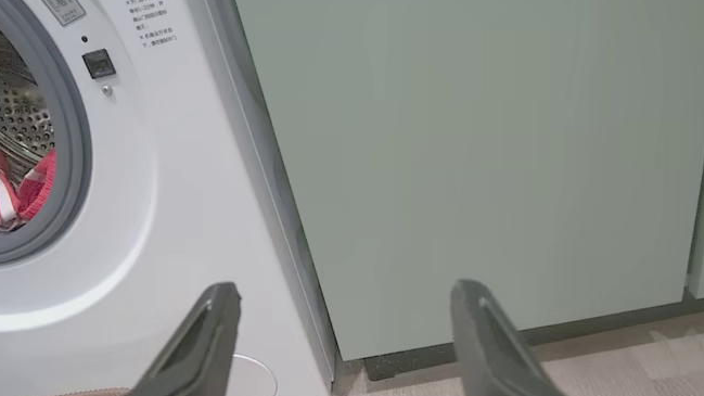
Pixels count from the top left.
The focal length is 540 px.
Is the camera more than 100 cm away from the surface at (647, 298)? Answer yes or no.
no

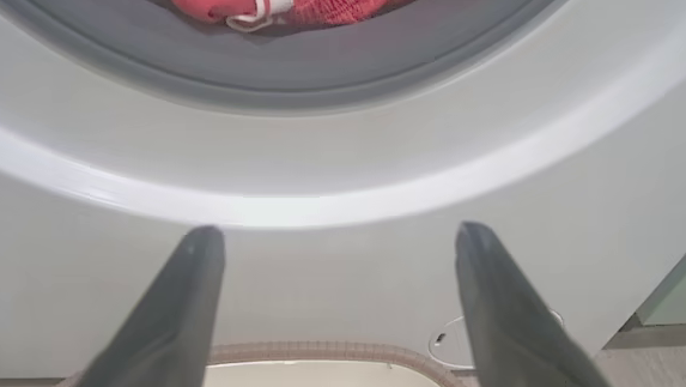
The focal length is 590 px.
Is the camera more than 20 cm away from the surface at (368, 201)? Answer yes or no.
yes

